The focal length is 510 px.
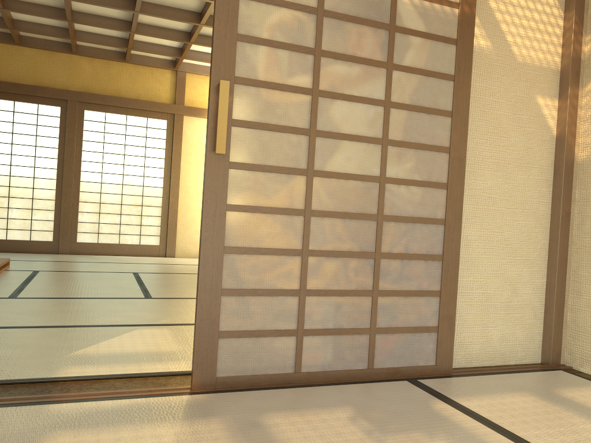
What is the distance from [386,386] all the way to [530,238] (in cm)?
126

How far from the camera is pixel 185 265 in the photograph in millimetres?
6884

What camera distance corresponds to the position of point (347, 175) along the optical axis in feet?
7.75

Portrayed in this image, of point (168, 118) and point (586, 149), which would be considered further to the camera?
point (168, 118)

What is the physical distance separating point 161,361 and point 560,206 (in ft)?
7.61

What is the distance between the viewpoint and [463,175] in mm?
2591

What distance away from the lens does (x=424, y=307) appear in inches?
100

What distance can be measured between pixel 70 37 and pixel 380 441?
674 cm

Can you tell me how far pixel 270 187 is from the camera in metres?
2.24

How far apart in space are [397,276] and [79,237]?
6.25 meters

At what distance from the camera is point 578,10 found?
9.49 feet

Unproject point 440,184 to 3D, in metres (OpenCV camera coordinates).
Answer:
(0.72, -0.19, 2.55)

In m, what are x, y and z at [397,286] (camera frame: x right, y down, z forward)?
(0.49, 0.31, 2.48)

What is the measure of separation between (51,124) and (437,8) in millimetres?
6411

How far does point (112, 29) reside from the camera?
6.27 metres

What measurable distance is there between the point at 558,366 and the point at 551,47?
181 centimetres

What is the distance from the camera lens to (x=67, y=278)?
5.05 meters

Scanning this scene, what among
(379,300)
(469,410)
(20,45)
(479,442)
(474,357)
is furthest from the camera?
(20,45)

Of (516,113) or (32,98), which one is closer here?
(516,113)

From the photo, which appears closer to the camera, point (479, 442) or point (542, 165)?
point (479, 442)

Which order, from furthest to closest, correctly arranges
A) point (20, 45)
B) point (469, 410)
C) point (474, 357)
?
point (20, 45) > point (474, 357) > point (469, 410)

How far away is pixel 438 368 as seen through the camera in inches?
101

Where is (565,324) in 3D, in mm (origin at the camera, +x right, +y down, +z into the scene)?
(1544, 590, 2929)
